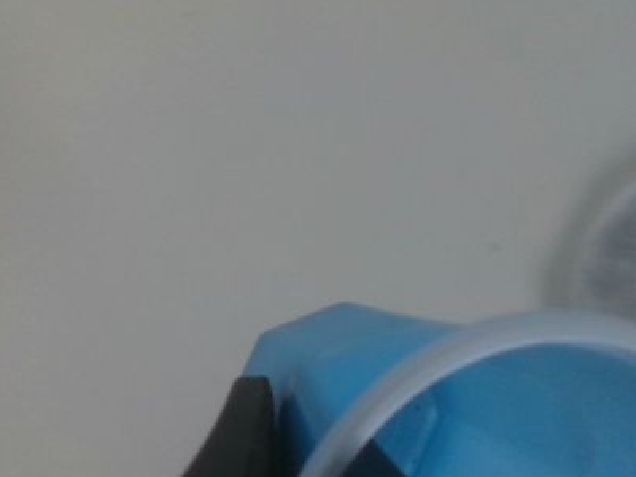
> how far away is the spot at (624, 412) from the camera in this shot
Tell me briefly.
Roughly 19.8 cm from the viewpoint.
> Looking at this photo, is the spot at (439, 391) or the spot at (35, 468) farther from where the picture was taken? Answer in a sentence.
It would be the spot at (35, 468).
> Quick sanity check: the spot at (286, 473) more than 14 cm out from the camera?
Nope
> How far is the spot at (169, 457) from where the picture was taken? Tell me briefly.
24.4 cm, roughly.
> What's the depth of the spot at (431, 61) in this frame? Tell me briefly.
Looks like 25.3 cm.
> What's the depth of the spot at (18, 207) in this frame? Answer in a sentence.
It's 23.2 cm away.
